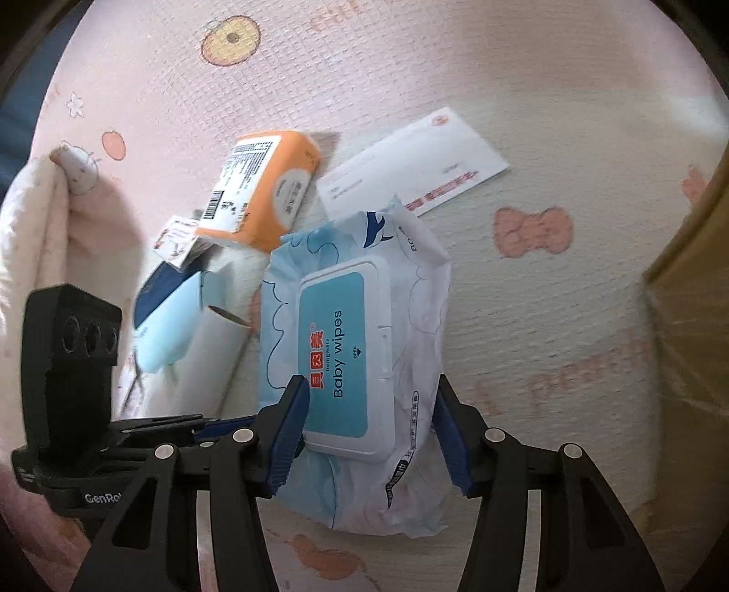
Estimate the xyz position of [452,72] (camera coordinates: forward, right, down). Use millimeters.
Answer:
(186, 82, -219)

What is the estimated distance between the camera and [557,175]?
154 millimetres

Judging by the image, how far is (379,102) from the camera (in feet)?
0.72

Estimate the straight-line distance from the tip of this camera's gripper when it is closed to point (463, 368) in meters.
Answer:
0.06

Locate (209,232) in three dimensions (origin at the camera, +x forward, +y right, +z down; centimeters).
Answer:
(22.2, -14.2, -6.8)

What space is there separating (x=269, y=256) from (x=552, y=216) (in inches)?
9.27

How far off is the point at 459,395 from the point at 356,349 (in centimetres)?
7.8

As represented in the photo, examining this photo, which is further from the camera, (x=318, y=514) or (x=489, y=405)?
(x=489, y=405)

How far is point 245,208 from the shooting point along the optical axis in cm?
21.1

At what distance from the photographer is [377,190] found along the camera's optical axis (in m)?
0.21

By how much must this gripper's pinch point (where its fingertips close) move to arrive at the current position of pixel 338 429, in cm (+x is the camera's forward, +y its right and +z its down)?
(-2.2, -1.2, 1.4)

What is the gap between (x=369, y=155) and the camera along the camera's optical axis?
0.753 feet

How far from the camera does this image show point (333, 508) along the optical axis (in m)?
0.10

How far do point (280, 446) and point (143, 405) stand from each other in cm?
37.3

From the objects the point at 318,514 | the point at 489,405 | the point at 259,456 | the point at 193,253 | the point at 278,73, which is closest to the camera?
the point at 259,456

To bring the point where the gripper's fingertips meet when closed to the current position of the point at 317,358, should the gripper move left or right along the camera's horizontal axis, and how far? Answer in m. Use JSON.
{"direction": "left", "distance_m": 0.022}

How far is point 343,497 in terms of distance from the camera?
10.2cm

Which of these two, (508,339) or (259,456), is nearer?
(259,456)

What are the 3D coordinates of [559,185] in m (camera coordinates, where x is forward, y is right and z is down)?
(0.152, 0.138, -0.086)

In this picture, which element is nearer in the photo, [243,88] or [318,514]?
[318,514]

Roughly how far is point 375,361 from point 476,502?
112 millimetres

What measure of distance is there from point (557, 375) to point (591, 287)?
5.9cm

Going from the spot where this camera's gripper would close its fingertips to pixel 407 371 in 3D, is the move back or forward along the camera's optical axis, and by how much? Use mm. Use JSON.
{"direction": "back", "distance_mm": 26}

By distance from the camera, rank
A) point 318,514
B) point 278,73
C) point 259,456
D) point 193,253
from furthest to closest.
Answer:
point 193,253 > point 278,73 > point 318,514 > point 259,456

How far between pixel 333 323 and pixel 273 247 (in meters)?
0.14

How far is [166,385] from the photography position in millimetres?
265

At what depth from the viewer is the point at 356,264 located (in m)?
0.12
